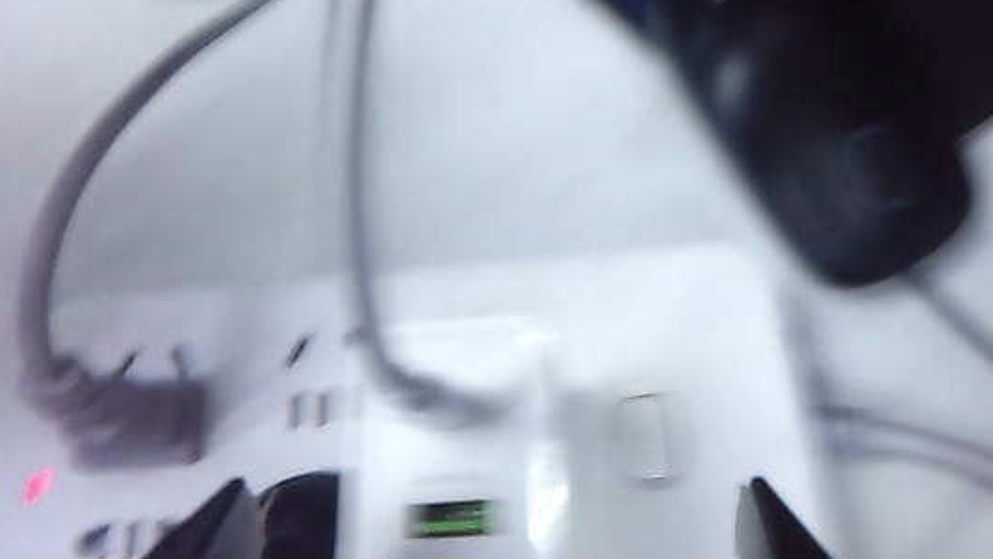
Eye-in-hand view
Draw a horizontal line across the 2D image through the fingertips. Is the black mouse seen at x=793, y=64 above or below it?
above
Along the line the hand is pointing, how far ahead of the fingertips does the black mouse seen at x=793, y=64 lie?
14 centimeters
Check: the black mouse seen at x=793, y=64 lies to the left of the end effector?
nope
